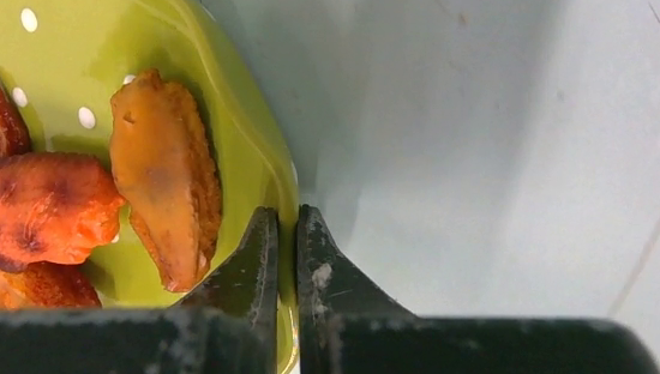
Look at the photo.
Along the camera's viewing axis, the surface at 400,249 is 15.1 centimeters out.
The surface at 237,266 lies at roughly 9.7 centimeters from the camera.
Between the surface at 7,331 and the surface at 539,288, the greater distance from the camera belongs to the surface at 539,288.
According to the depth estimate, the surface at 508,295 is 14.4 centimeters from the camera.
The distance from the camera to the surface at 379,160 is 14.2 centimeters.
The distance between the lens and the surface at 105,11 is 15.0 centimeters.
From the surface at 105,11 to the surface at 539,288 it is 14.7 centimeters.
